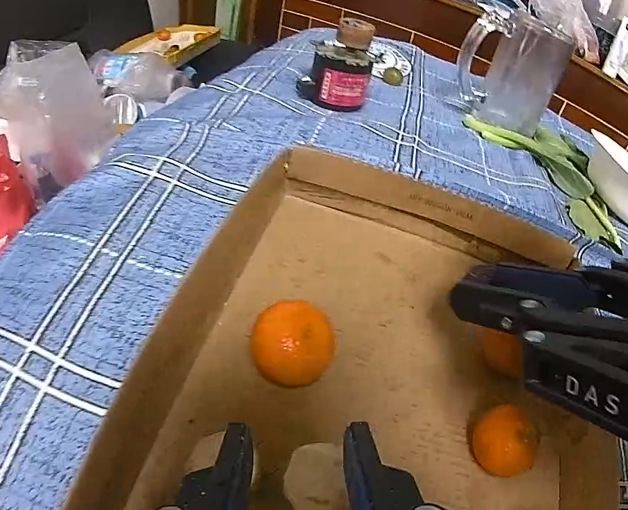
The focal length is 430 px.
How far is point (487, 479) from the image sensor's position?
16.3 cm

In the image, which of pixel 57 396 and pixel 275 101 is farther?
pixel 275 101

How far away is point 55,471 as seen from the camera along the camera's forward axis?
0.132 meters

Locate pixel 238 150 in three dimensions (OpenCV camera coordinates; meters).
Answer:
(-0.054, -0.077, 0.301)

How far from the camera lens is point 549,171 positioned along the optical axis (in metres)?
0.406

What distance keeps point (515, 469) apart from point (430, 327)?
9.0 centimetres

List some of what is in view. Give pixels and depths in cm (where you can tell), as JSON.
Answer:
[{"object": "shallow cardboard box", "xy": [258, 195], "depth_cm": 23.1}, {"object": "glass pitcher", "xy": [523, 66]}, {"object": "dark jar", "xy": [342, 76], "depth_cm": 37.3}]

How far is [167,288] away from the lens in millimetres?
211

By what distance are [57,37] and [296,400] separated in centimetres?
107.8

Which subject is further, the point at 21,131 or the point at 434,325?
the point at 21,131

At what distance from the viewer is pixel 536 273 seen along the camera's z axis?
0.596 feet

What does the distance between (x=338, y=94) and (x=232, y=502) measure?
1.225 ft

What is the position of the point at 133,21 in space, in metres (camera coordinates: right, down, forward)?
(-0.501, -0.698, 1.023)

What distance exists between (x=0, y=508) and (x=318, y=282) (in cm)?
19.1

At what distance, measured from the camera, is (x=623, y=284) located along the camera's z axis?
0.152 metres

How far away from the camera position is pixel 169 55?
34.35 inches

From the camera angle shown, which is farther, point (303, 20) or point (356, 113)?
point (303, 20)

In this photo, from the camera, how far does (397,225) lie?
0.899 feet
